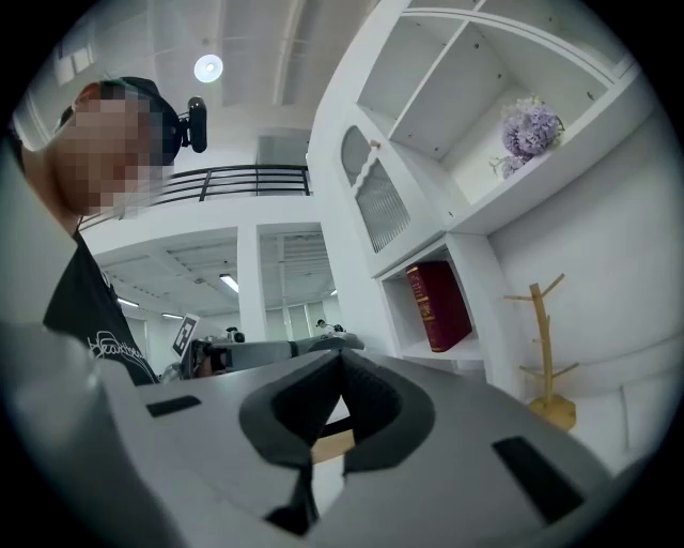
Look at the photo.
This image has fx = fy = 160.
What's the z-distance of the spot at (407, 340) from the camera, in meters? No need to be exact.
=> 0.47
Need depth of the spot at (339, 356) from the camera. (Unit: meters) No need to be exact.
=> 0.10
What's the z-distance of the spot at (455, 208) from the camera, in meters? No need to be exact.
=> 0.34
How far apart, point to point, are the spot at (407, 340) and the spot at (214, 216), in meters? No need to be exact.
=> 2.11
What's the range from the camera to the spot at (245, 326), in meters? No need to be exact.
=> 1.25
